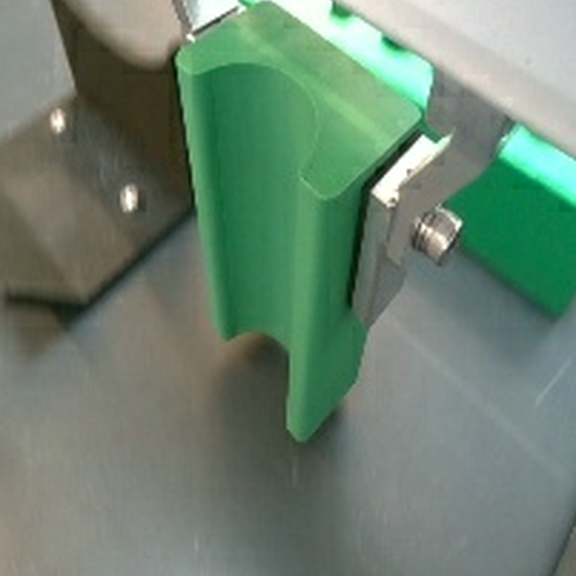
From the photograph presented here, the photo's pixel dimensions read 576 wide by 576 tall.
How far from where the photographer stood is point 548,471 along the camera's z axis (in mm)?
187

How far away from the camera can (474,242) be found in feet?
0.78

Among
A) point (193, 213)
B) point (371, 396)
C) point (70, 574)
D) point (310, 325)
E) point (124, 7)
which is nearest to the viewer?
point (310, 325)

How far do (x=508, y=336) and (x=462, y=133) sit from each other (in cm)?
14.9

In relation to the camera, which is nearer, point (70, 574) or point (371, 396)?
point (70, 574)

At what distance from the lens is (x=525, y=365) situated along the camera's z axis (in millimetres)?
211

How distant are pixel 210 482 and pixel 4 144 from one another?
20.7 centimetres

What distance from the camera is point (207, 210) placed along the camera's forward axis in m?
0.16

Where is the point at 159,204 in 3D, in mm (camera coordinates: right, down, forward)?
(-71, -34, 245)

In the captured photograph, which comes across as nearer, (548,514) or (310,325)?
(310,325)

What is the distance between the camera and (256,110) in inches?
5.30

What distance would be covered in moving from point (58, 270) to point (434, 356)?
7.35 inches

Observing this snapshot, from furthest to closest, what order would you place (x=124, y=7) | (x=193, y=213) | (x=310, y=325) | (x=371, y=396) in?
(x=124, y=7)
(x=193, y=213)
(x=371, y=396)
(x=310, y=325)

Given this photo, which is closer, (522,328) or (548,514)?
(548,514)

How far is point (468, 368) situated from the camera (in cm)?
20.9

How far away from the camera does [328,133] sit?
114 millimetres

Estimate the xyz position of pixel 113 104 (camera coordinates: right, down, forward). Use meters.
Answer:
(-0.103, -0.081, 0.260)

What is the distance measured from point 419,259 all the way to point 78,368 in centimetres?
17.6

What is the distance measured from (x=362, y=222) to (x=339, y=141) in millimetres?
17

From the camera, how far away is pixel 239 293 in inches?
7.12

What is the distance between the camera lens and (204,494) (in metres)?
0.18

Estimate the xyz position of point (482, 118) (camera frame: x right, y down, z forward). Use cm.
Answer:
(3.8, -2.5, 8.9)

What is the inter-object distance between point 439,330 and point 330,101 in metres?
0.13
